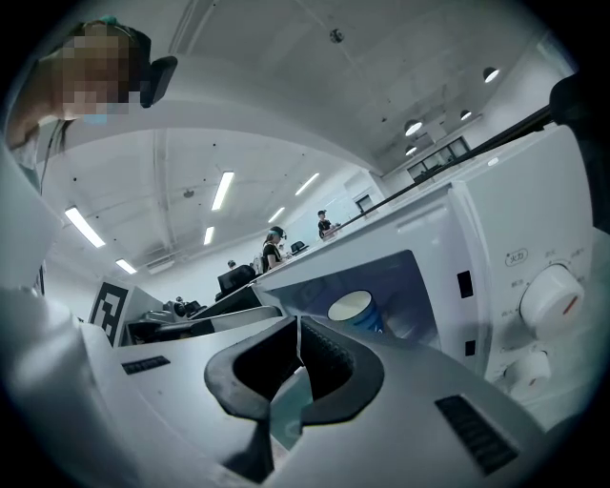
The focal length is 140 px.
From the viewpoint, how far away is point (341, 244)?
0.425 feet

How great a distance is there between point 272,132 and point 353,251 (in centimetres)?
174.8

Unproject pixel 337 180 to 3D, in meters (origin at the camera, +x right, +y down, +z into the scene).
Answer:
(1.246, -2.235, 4.796)

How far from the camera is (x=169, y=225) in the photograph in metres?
2.932

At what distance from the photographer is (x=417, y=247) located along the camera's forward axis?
0.289 ft

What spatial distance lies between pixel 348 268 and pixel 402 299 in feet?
0.765

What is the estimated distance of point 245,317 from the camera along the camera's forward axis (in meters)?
0.105

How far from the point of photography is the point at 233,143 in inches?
89.90

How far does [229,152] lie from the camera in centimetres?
242.1

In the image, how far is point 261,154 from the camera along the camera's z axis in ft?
9.550

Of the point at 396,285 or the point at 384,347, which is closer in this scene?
the point at 384,347

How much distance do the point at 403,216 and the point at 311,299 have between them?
36.2 centimetres

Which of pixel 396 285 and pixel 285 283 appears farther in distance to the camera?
pixel 396 285

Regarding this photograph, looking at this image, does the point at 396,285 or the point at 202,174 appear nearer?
the point at 396,285

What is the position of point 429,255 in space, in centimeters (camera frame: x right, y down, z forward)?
(9.1, 0.9, 8.4)

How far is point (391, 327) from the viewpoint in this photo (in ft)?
0.719

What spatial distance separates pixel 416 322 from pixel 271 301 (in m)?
0.285

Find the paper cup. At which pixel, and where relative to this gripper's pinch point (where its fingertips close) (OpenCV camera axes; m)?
(358, 310), offset (0.084, 0.039, 0.074)
